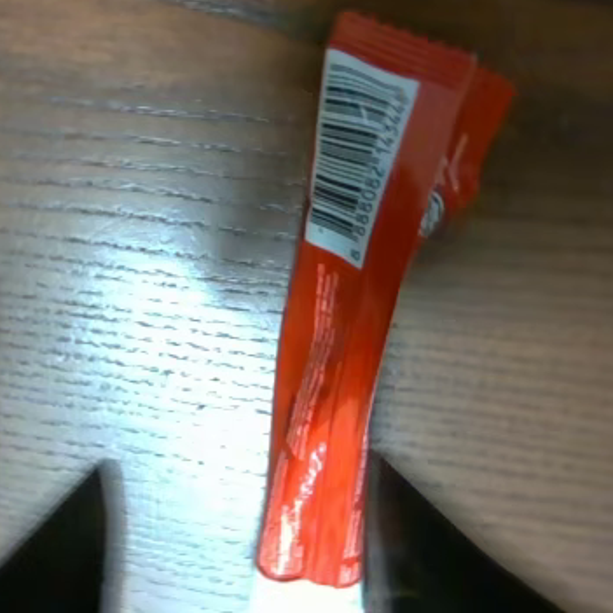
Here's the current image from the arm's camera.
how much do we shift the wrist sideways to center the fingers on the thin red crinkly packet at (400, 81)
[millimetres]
right 28 millimetres
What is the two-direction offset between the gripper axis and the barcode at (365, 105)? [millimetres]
right 22 millimetres / up 61 millimetres
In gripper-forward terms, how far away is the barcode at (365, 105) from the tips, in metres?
0.025 metres
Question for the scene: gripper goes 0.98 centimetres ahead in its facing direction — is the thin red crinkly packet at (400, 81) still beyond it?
yes
